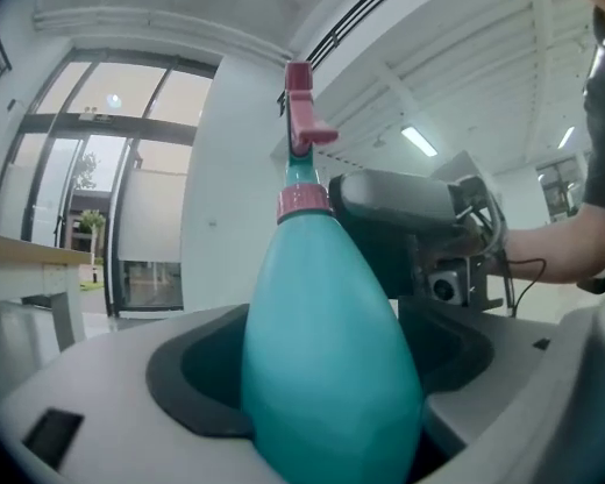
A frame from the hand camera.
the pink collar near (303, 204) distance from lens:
8 cm
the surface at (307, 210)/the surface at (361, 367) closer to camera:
the surface at (361, 367)
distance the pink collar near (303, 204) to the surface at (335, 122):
225 cm
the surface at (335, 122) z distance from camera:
179 cm
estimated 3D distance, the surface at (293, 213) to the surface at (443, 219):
8 cm
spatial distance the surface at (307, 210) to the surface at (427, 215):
6 cm
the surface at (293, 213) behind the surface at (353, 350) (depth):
3 cm
